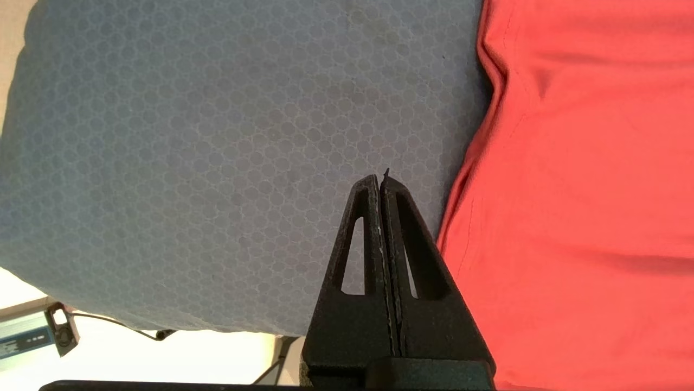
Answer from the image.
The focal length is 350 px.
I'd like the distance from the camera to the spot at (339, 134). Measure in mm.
185
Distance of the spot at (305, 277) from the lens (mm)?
208
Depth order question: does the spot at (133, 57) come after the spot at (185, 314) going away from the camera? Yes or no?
No.
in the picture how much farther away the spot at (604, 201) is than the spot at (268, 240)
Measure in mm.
33
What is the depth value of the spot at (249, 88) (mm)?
179
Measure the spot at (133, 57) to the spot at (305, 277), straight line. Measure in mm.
146
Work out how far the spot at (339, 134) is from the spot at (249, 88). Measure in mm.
51
